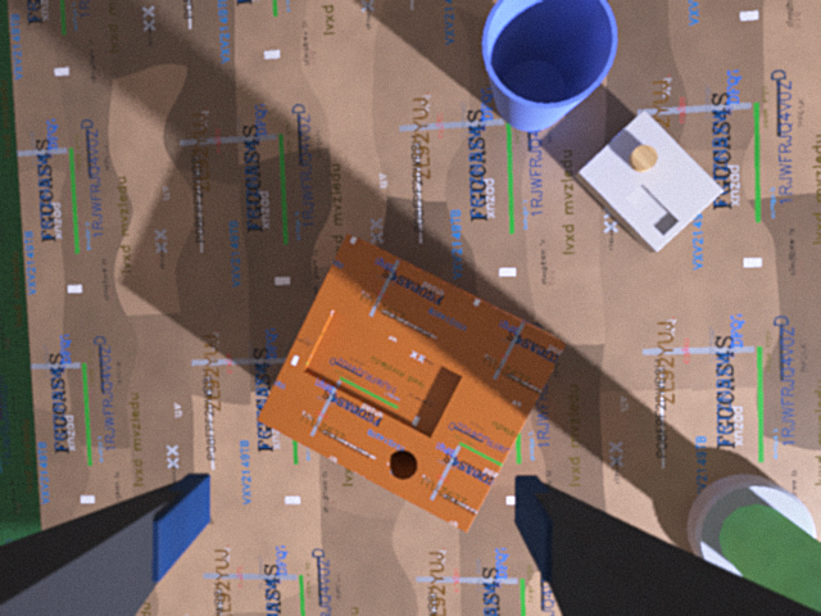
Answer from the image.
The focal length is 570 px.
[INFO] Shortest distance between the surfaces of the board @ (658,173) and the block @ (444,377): 10.2 cm
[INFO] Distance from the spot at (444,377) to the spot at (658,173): 23.0 cm
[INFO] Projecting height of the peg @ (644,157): 1.0 cm
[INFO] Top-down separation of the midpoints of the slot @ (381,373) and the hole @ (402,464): 6.8 cm
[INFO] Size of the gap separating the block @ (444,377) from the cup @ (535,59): 12.8 cm
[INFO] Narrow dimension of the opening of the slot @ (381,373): 5.1 cm
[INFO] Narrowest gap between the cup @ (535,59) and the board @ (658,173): 4.1 cm
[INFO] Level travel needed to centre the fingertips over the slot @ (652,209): 21.0 cm
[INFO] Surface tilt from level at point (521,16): 83 deg
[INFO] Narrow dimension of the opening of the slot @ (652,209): 1.6 cm
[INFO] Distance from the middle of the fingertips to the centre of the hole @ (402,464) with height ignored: 7.2 cm
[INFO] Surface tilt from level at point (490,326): 0 deg
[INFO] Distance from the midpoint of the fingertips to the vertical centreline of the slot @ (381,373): 3.3 cm
